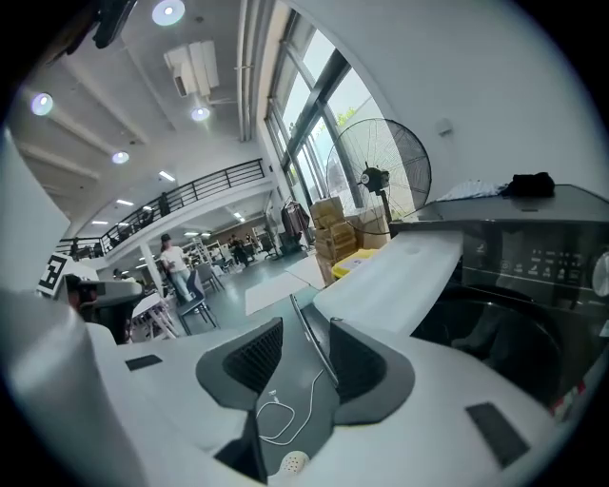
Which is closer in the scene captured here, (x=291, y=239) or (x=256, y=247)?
(x=291, y=239)

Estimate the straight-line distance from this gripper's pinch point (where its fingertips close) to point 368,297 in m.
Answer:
0.17

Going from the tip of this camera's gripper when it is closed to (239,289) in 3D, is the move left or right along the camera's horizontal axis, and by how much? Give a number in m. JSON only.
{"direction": "left", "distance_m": 1.403}

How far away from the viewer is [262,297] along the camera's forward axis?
2.20m

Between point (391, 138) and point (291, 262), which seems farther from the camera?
point (291, 262)

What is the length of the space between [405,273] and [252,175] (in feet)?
18.99

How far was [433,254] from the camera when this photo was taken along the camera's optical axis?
0.786ft

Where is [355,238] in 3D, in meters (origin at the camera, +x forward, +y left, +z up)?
(1.409, -0.521, 0.085)

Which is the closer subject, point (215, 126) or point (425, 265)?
point (425, 265)

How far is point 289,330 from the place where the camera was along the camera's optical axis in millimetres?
1286

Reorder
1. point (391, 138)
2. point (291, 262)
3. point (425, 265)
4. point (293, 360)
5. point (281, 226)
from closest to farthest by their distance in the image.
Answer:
1. point (425, 265)
2. point (391, 138)
3. point (293, 360)
4. point (291, 262)
5. point (281, 226)

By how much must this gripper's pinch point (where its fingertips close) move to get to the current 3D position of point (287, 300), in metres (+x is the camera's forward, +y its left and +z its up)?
(1.762, 0.214, -0.672)

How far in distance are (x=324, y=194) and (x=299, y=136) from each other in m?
1.35

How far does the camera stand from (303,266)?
2958 mm

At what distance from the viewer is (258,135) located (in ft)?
14.22

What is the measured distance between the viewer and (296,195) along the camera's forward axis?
4.28 meters

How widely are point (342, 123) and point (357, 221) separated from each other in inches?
58.80

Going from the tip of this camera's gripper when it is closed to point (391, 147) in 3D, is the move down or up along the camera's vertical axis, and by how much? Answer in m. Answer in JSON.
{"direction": "up", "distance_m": 0.674}

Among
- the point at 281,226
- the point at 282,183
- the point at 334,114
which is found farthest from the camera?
the point at 281,226

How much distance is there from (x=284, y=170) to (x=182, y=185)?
374.4cm

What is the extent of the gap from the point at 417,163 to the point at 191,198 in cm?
600.8

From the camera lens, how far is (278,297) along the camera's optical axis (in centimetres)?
203.9

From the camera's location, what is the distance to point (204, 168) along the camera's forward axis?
13.957ft

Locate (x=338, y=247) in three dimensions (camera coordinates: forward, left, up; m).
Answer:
(1.349, -0.326, -0.011)

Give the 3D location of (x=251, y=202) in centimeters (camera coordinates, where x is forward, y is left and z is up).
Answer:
(579.5, 224.9, 191.1)

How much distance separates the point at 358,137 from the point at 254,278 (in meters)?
3.32

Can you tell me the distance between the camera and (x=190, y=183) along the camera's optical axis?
410.7 cm
